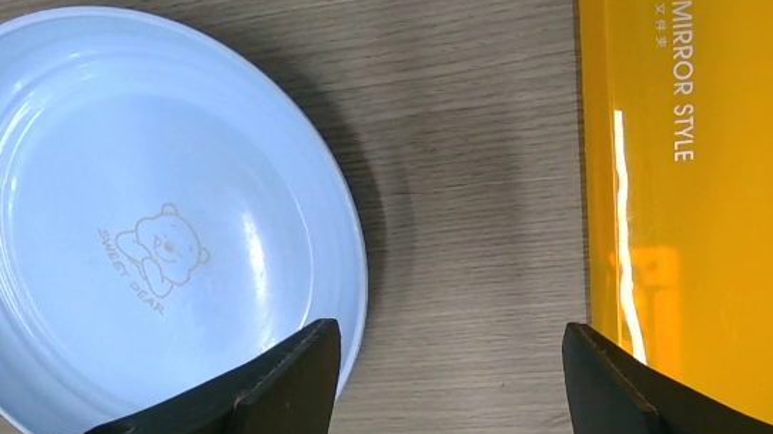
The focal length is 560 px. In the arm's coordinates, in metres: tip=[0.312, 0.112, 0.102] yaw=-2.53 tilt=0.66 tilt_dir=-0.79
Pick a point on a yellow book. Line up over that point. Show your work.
Yellow book: pixel (770, 167)
Where the gripper would land: (480, 264)
Gap right in the image ≈ 0.103 m
Gap up in the image ≈ 0.041 m
Image right, in the arm's axes = (cos(yaw), sin(yaw)) = (cos(-2.53), sin(-2.53)) = (-0.819, -0.574)
Image up, in the arm's axes = (-sin(yaw), cos(yaw)) = (0.574, -0.819)
Move = gap right * image right + gap up * image up = 0.103 * (-0.819, -0.574) + 0.041 * (0.574, -0.819) = (-0.061, -0.093) m
Target = tip + move = (0.312, 0.112) + (-0.061, -0.093) = (0.251, 0.019) m
Length of the move = sqrt((-0.061)^2 + (-0.093)^2) = 0.111 m
Already lined up (within 0.02 m)? 0.111 >= 0.02, so no
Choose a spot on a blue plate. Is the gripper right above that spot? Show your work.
Blue plate: pixel (157, 210)
Where the gripper would land: (480, 264)
Gap right in the image ≈ -0.138 m
Gap up in the image ≈ 0.021 m
Image right, in the arm's axes = (cos(yaw), sin(yaw)) = (cos(-2.53), sin(-2.53)) = (-0.819, -0.574)
Image up, in the arm's axes = (-sin(yaw), cos(yaw)) = (0.574, -0.819)
Move = gap right * image right + gap up * image up = -0.138 * (-0.819, -0.574) + 0.021 * (0.574, -0.819) = (0.125, 0.062) m
Target = tip + move = (0.312, 0.112) + (0.125, 0.062) = (0.437, 0.174) m
Length of the move = sqrt(0.125^2 + 0.062^2) = 0.140 m
Lined up (within 0.02 m)? 0.140 >= 0.02, so no
